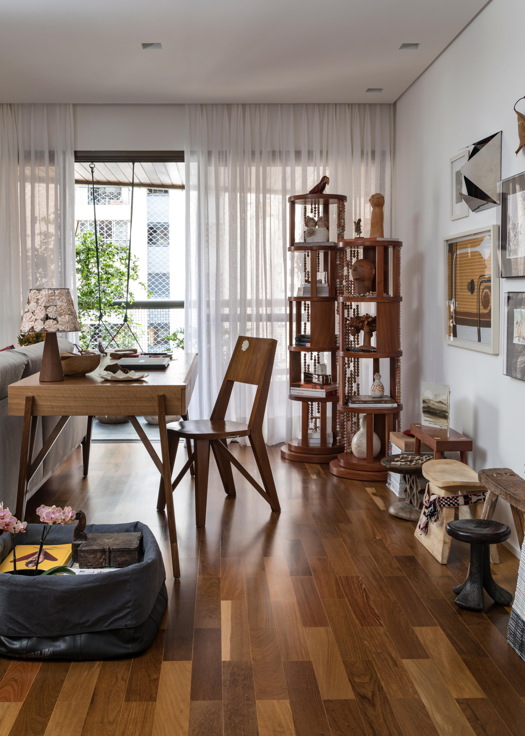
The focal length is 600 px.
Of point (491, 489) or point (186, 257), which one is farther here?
point (186, 257)

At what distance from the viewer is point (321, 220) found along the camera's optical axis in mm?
4344

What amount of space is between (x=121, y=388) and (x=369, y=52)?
2.77m

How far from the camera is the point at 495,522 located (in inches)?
89.1

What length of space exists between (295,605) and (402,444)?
155cm

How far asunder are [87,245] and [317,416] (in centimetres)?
408

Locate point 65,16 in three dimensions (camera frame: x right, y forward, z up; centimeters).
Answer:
(-106, 325, 190)

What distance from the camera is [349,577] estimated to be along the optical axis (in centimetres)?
250

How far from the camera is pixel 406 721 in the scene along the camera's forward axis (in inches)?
63.8

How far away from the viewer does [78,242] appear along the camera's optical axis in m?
7.28

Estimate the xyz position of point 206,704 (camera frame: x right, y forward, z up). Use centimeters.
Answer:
(-16, 169, -95)

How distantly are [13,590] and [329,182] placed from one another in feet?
12.8

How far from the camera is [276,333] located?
494cm

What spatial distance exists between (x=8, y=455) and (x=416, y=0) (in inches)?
120

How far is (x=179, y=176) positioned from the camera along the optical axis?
7.57m

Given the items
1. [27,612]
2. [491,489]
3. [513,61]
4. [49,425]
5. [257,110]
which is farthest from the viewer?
[257,110]

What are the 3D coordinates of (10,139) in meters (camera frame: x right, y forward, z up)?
(-1.99, 4.75, 1.80)

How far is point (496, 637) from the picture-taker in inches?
80.1

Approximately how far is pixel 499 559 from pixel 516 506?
0.66m

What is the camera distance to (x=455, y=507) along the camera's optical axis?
2.63 meters

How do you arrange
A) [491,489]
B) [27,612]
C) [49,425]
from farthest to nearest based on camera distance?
[49,425] > [491,489] > [27,612]

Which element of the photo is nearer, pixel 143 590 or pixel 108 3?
pixel 143 590
